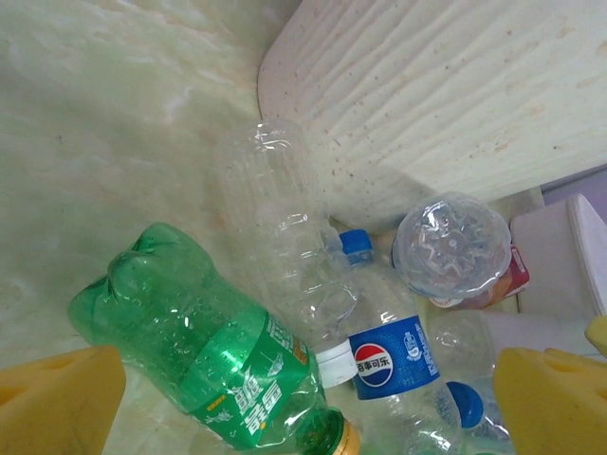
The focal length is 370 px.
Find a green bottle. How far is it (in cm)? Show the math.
Pixel: (213, 364)
Endpoints: (175, 404), (264, 308)
Apparent size = sqrt((264 - 175)^2 + (404 - 308)^2) = 131 px
Physical size: about 5.7 cm
Distance = focal length * physical size / apparent size = 370 * 5.7 / 131 = 16.1 cm
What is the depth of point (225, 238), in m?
0.245
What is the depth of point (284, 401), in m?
0.167
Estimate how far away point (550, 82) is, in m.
0.177
